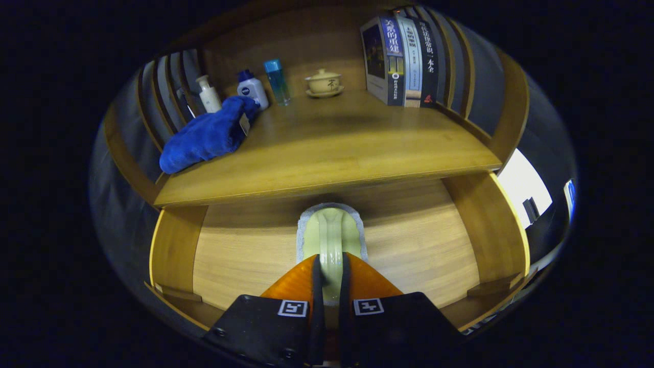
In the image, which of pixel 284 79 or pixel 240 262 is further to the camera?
pixel 284 79

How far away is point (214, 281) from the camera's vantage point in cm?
19.2

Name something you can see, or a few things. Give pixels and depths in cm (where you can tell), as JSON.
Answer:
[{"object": "blue towel", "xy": [207, 135], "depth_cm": 16.8}, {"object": "dark cap", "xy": [244, 75]}, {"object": "open wooden drawer", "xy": [245, 255], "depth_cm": 22.3}, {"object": "saucer", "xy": [324, 94], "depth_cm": 30.9}, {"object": "clear blue bottle", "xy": [277, 82]}, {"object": "white pump bottle", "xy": [208, 94], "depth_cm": 24.9}]

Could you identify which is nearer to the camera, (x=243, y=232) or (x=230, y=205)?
(x=243, y=232)

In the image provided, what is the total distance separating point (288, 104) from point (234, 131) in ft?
0.640

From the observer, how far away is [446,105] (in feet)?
0.686

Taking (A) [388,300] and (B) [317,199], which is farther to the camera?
(B) [317,199]

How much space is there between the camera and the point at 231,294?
0.180 meters

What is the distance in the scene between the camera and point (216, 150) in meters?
0.188

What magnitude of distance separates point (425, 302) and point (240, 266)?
0.845 ft

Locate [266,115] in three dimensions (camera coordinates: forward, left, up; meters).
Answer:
(0.303, 0.137, 0.185)

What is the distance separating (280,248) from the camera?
0.746ft

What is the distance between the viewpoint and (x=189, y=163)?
0.629 feet

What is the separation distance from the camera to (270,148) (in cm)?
19.7

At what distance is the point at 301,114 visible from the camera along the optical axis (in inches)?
10.56

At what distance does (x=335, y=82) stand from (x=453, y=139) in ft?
0.889

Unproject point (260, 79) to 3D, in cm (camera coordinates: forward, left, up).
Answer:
(30.9, 18.1, 33.0)

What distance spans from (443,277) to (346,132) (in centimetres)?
26.9
